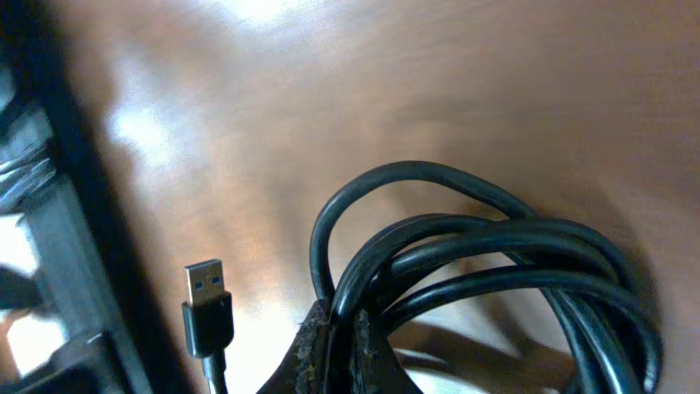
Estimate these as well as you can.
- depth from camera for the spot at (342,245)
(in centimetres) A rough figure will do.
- Approx. 14 centimetres
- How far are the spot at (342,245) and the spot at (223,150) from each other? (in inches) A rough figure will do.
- Approx. 3 inches
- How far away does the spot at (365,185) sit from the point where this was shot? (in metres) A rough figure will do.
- Approx. 0.11 metres
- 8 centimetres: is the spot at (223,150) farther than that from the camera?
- Yes
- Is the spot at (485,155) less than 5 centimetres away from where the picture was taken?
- No
